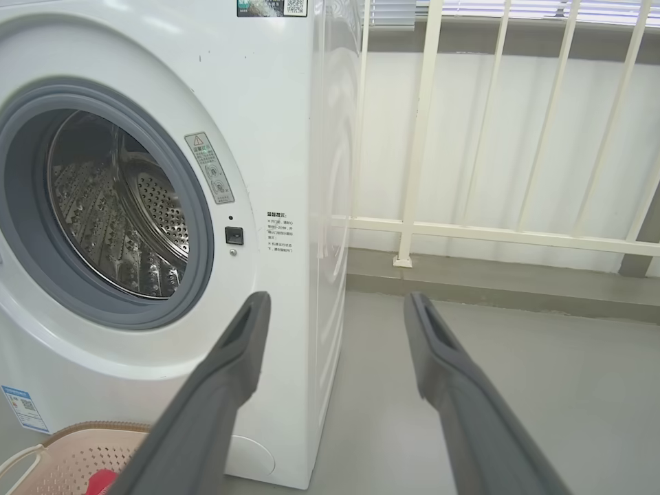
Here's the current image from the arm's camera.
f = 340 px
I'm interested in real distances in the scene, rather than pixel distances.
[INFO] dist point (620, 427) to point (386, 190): 36.7 inches
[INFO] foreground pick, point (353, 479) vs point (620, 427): point (353, 479)
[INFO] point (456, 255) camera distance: 56.6 inches
